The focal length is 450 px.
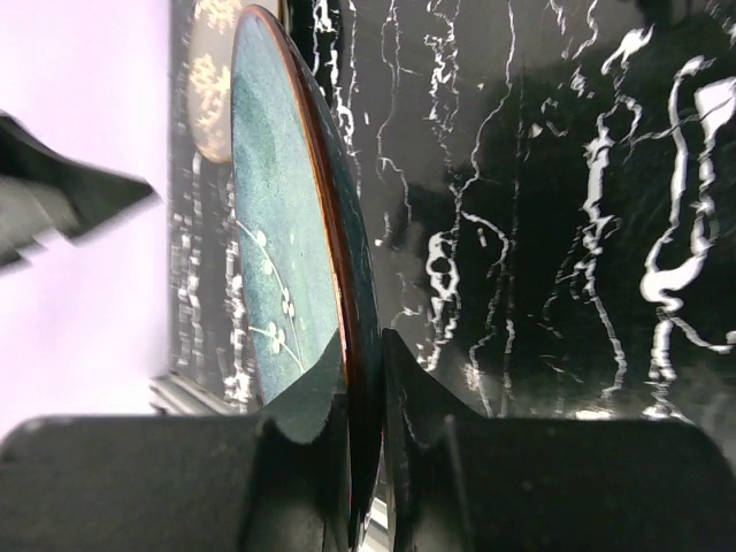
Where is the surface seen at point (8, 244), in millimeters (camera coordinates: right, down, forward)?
(-188, -19, 230)

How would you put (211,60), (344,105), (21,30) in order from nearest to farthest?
(344,105) < (211,60) < (21,30)

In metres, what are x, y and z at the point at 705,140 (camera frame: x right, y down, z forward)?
(0.138, -0.058, 0.185)

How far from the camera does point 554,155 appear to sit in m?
0.233

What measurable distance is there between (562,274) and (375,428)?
16.6 cm

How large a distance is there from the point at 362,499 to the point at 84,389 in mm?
774

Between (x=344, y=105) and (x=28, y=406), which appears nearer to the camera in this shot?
(x=344, y=105)

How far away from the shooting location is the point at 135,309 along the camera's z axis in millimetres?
753

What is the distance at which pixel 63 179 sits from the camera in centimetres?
30.7

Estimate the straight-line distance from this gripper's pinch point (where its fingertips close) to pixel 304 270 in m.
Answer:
0.057

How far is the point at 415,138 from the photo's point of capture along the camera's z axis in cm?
30.5

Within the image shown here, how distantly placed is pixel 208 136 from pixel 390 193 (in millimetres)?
280

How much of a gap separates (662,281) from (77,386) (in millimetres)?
801

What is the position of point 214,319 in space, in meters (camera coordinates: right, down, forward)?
(-0.199, 0.048, 0.565)

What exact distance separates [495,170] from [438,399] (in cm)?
20.2

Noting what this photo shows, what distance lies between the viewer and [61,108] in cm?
66.1

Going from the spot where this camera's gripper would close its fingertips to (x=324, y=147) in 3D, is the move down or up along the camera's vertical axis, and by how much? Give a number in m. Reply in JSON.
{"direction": "up", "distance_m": 0.050}

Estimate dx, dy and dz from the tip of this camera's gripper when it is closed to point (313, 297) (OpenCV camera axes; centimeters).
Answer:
(-2.3, -1.3, 3.8)

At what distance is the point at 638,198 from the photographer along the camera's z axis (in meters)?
0.204

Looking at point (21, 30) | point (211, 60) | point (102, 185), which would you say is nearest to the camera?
point (102, 185)

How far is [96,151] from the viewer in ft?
2.283

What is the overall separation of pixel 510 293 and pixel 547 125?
9.2cm

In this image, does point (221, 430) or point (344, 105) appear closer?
point (221, 430)

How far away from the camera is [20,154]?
306 mm

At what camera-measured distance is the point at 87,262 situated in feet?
2.300

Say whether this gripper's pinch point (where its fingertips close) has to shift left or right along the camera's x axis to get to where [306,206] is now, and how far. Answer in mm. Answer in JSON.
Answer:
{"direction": "left", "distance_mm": 24}
